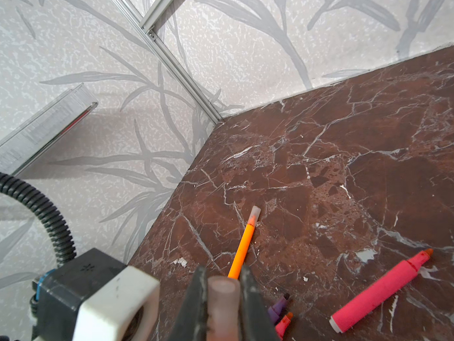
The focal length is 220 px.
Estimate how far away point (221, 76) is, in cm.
74.7
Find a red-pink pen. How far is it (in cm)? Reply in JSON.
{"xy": [401, 274], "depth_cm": 22.0}
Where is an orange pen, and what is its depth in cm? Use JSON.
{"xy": [251, 231], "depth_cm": 38.4}
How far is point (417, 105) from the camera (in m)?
0.34
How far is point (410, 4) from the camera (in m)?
0.40
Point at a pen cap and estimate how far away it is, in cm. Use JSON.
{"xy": [255, 212], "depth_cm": 40.6}
